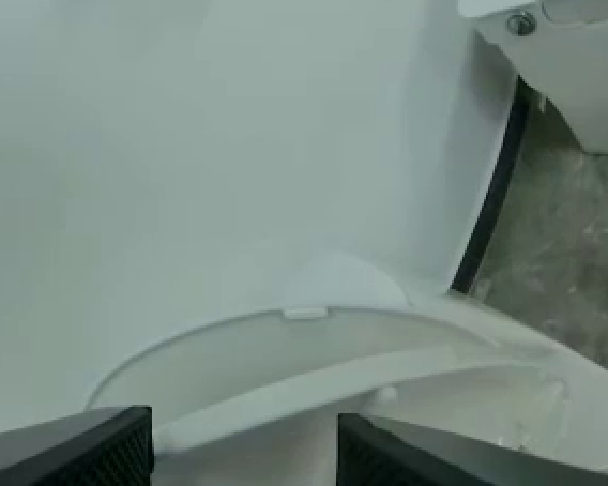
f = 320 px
**How far is the point at (103,67) from the point at (247,93) in inches?**
about 8.2 inches

**What's the distance to the point at (168,11) from the camera position in inches?**
about 14.8 inches

**Find the distance between the point at (174,97) and the camera. (in inches)**
about 16.0 inches

**Give me the depth of the point at (103,67). (in inches)**
about 13.8 inches

**How far off is the point at (129,153) from whoever took this picture in inches?**
about 15.5 inches

**between the point at (536,315) and the point at (247,93) which is further from camera**
the point at (536,315)

